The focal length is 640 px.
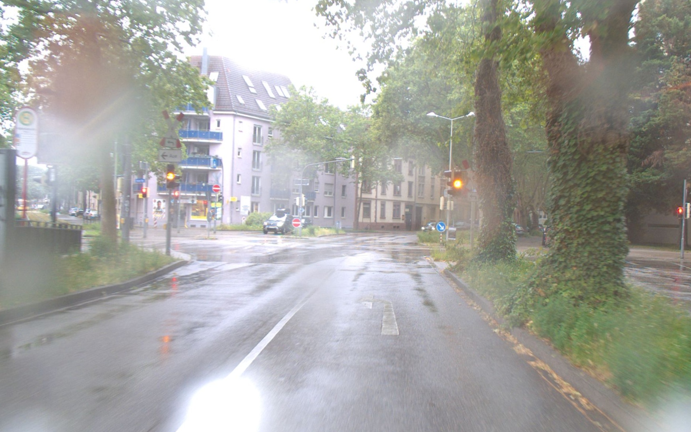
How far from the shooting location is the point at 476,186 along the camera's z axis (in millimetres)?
21678

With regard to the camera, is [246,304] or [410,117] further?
[410,117]

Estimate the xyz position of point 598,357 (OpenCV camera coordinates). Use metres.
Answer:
(2.38, 1.26, 5.91)

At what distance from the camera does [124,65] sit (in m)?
18.9

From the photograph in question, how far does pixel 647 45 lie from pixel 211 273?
44.8 meters

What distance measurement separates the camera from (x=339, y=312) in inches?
414

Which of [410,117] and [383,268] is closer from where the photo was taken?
[383,268]

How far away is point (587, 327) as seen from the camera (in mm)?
6633

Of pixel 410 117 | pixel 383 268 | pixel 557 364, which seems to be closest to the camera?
pixel 557 364

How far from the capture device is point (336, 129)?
233 ft

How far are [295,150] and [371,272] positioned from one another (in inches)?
2378

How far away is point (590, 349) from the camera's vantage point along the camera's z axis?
6372 mm

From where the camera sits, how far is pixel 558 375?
6464 millimetres

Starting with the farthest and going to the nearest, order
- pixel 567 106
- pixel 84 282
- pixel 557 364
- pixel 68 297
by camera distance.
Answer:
pixel 84 282 > pixel 68 297 > pixel 567 106 > pixel 557 364

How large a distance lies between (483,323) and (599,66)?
12.9 feet

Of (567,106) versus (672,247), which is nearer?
(567,106)

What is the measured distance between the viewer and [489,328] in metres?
9.36

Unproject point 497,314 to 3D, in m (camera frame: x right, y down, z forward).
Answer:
(2.41, 1.48, 10.03)

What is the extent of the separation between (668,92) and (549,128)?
131 feet

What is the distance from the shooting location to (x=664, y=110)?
42.1 m

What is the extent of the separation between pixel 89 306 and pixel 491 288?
752 cm

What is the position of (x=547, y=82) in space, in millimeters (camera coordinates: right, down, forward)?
(3061, -1933, 9599)

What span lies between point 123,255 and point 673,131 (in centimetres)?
3982
